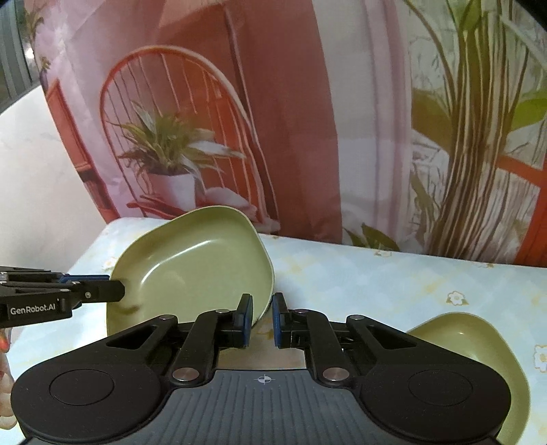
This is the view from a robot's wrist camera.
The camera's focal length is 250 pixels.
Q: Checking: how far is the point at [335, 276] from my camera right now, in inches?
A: 11.1 inches.
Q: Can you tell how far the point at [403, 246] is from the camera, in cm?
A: 35.0 centimetres.
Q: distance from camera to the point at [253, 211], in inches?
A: 17.9 inches.
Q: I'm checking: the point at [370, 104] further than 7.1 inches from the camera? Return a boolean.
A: True
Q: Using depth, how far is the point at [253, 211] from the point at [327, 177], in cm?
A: 16.0 centimetres.
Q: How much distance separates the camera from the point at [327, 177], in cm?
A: 33.9 centimetres.
